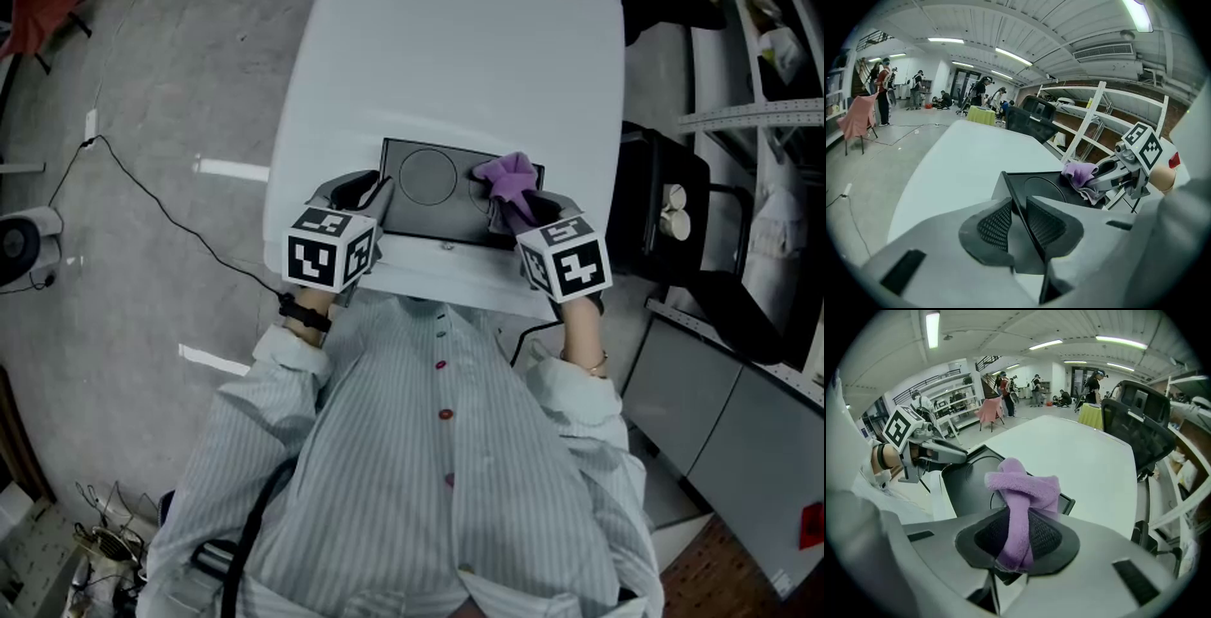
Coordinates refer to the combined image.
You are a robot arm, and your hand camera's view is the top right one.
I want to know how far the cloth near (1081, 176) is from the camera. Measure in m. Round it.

Approx. 0.18 m

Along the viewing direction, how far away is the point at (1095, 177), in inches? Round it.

Approx. 6 in

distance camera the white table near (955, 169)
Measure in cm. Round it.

Approx. 22 cm

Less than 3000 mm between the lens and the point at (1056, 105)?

Yes

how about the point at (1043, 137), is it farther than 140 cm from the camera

No

